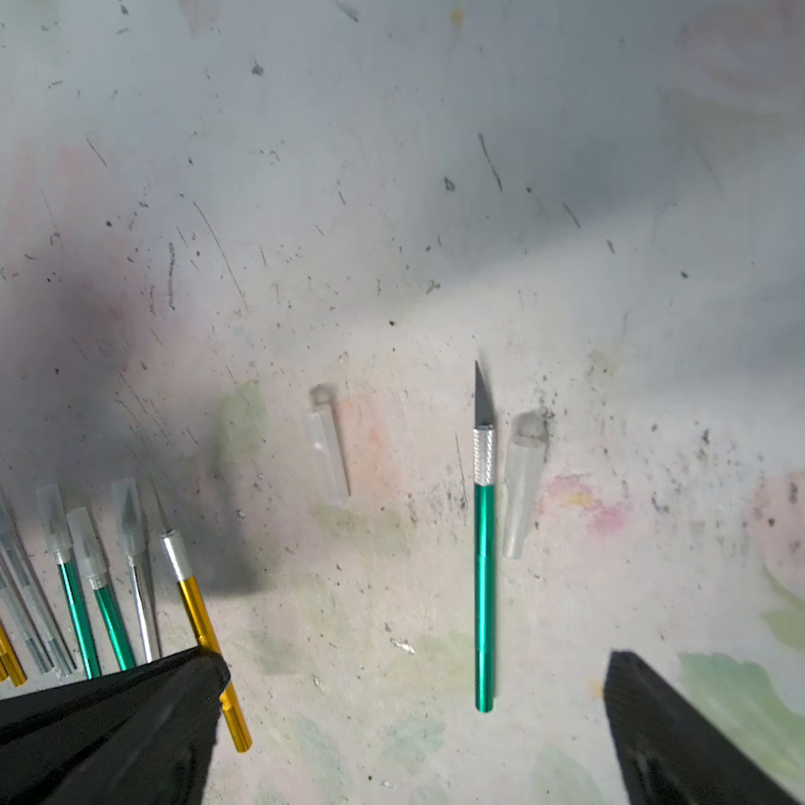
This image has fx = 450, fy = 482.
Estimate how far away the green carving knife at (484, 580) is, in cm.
18.0
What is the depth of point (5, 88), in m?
0.239
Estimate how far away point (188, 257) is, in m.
0.215
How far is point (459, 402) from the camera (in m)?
0.176
